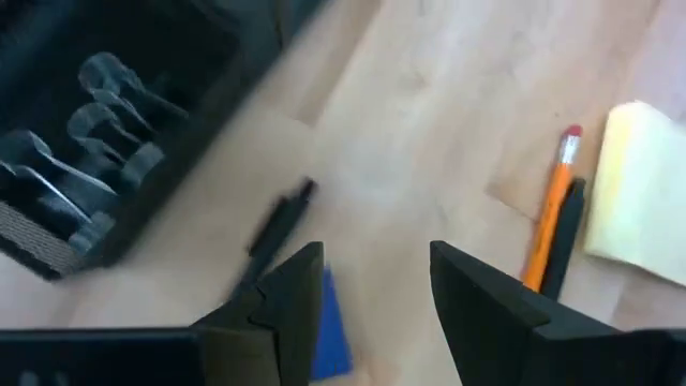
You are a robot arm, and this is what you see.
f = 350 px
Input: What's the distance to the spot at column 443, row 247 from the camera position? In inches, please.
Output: About 4.0in.
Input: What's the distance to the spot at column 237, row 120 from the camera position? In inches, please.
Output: About 6.4in.
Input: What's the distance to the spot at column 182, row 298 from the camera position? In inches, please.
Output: About 6.1in.
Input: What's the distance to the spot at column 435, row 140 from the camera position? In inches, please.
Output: About 6.9in.
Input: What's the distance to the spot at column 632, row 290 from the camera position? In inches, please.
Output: About 7.2in.
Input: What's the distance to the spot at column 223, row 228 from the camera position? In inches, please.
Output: About 6.3in.
